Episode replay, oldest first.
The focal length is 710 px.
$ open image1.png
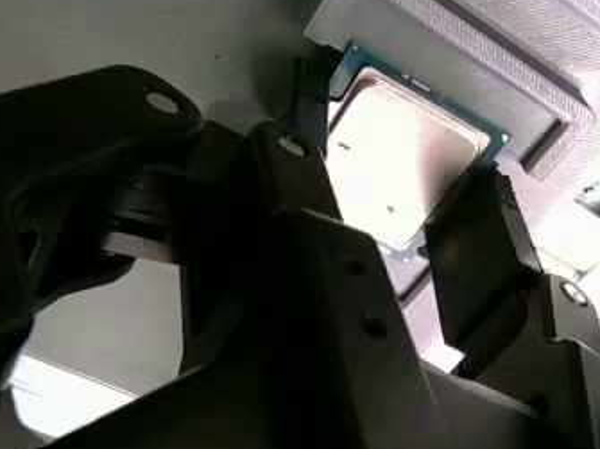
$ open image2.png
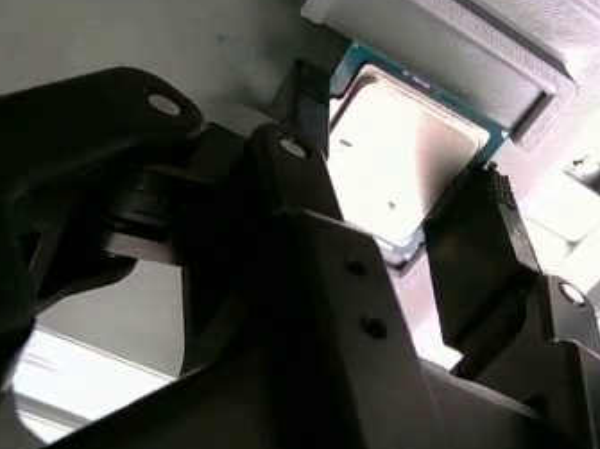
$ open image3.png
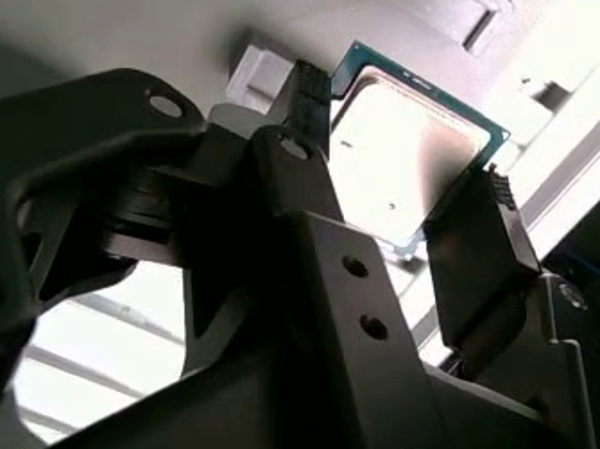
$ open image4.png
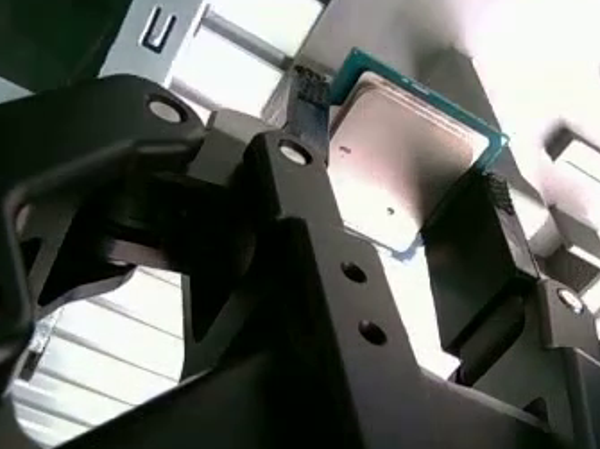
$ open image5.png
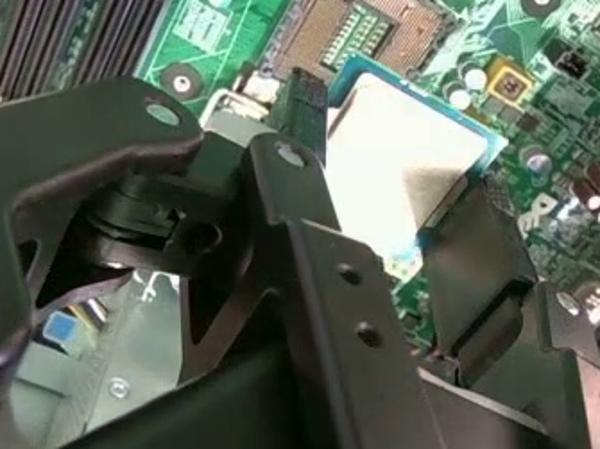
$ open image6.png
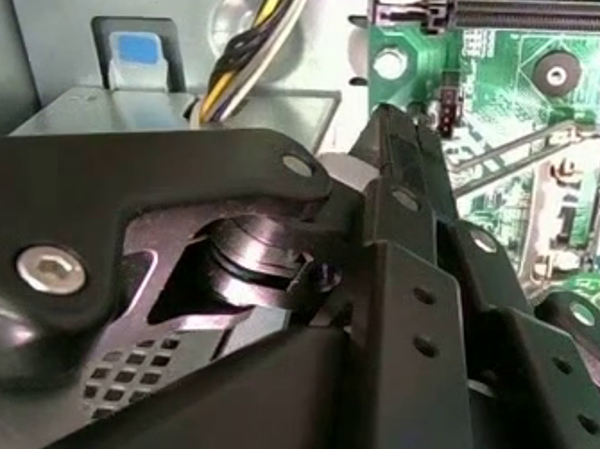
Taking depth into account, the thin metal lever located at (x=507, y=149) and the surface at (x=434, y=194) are 6.4 cm apart.
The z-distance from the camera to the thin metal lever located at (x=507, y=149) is 19.7 cm.
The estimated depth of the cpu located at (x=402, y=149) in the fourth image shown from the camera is 15.0 cm.
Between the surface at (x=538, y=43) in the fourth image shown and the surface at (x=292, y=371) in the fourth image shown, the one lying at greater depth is the surface at (x=538, y=43) in the fourth image shown.
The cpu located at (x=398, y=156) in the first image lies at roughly 14.4 cm from the camera.
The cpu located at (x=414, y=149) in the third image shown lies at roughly 15.2 cm from the camera.
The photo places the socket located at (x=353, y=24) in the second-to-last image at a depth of 20.2 cm.
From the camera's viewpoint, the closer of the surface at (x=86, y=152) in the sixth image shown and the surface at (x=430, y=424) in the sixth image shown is the surface at (x=430, y=424) in the sixth image shown.
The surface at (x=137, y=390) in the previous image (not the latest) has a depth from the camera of 19.5 cm.
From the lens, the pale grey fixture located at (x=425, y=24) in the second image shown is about 14.4 cm away.
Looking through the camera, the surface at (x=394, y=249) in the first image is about 15.7 cm away.
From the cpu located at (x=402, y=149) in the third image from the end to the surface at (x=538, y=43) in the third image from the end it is 24.0 cm.
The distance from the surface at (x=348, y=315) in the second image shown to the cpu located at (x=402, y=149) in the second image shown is 7.5 cm.
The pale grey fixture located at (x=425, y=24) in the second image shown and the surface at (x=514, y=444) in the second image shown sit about 8.8 cm from each other.
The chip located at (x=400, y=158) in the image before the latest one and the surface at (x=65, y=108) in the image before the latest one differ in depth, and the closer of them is the surface at (x=65, y=108) in the image before the latest one.
